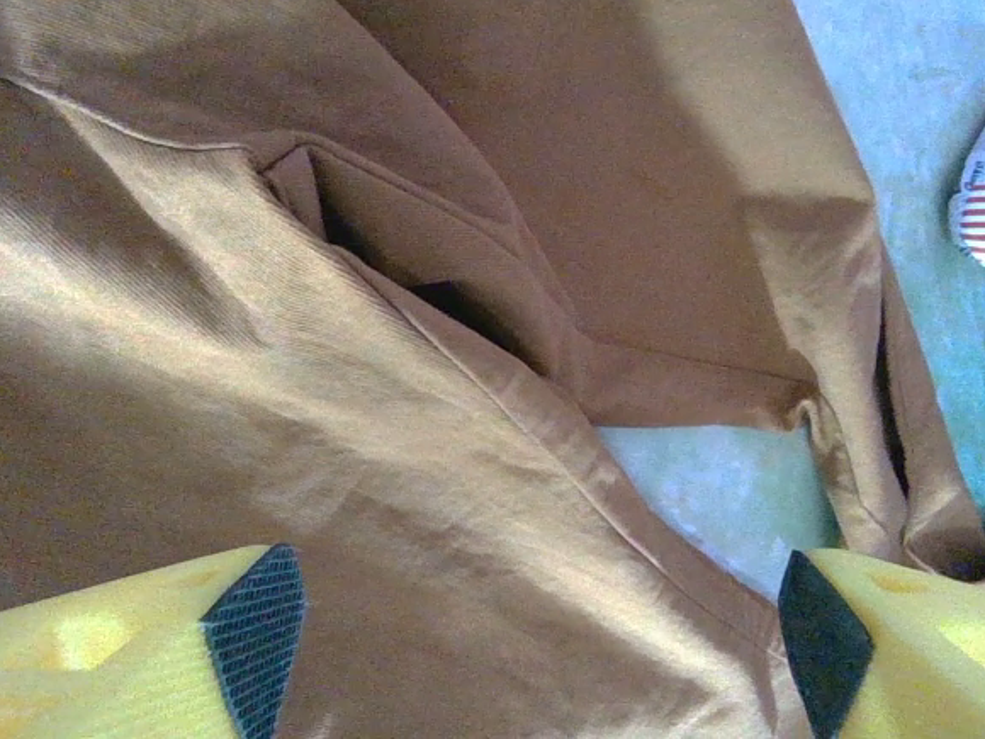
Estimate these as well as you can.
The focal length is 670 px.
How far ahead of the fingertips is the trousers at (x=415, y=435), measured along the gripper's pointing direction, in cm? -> The trousers at (x=415, y=435) is 9.1 centimeters ahead.
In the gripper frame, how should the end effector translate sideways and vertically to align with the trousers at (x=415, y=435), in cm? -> Go 3.8 centimeters to the left and 5.3 centimeters down.
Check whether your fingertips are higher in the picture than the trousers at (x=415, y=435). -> No.
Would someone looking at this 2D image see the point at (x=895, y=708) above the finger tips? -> No.
